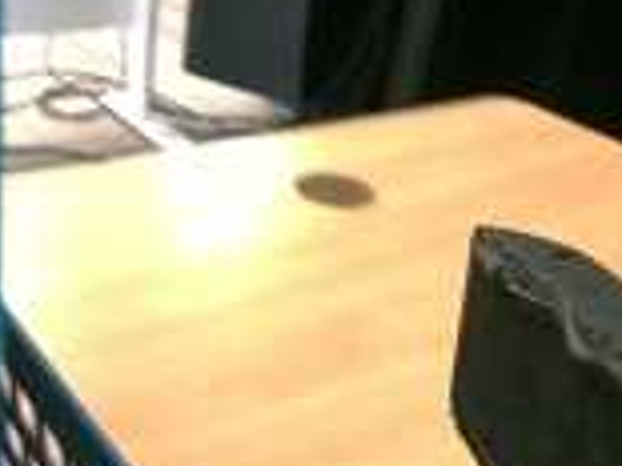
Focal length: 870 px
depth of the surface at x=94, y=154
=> about 200.1 centimetres
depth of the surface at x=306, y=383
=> about 36.0 centimetres
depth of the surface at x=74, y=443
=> about 19.1 centimetres
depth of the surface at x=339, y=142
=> about 60.4 centimetres
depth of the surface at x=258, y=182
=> about 52.5 centimetres
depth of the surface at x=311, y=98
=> about 202.8 centimetres
